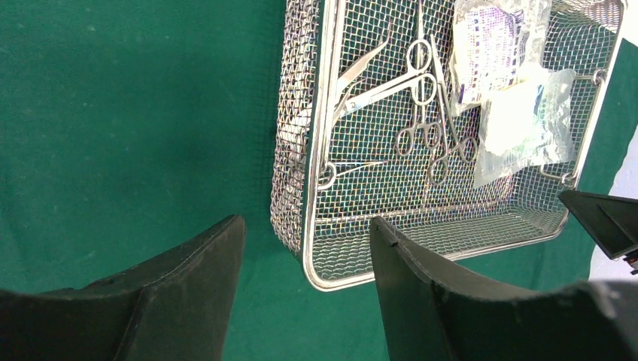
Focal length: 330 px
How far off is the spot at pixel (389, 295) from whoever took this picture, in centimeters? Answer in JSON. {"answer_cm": 10.6}
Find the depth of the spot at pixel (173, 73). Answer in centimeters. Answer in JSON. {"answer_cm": 18.9}
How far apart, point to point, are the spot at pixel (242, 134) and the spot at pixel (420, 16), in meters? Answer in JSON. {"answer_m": 0.176}
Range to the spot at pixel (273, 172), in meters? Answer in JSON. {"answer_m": 0.237}
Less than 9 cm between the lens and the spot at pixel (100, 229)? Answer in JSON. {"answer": false}
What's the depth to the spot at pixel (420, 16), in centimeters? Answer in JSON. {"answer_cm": 26.4}
